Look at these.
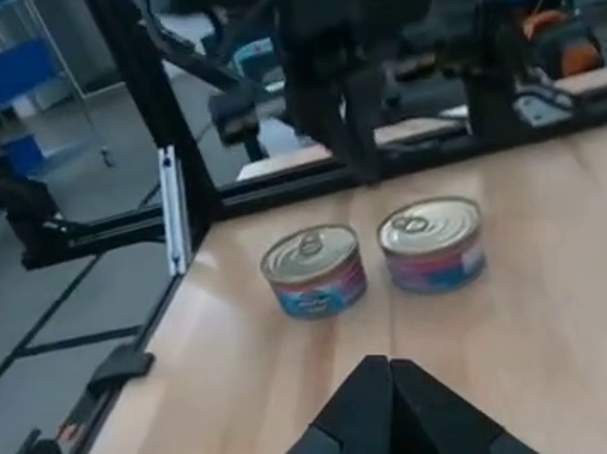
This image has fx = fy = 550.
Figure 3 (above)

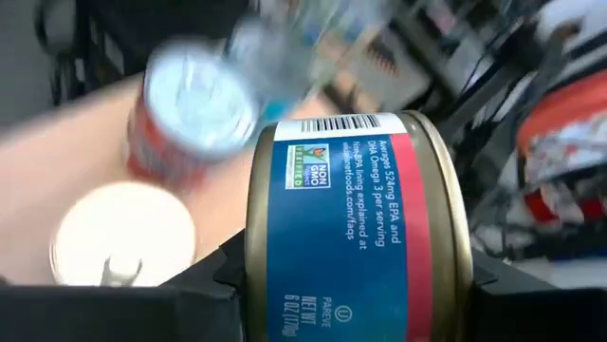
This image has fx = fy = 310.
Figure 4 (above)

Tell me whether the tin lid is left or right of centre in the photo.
Left
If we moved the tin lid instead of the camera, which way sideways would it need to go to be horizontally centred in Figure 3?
Left
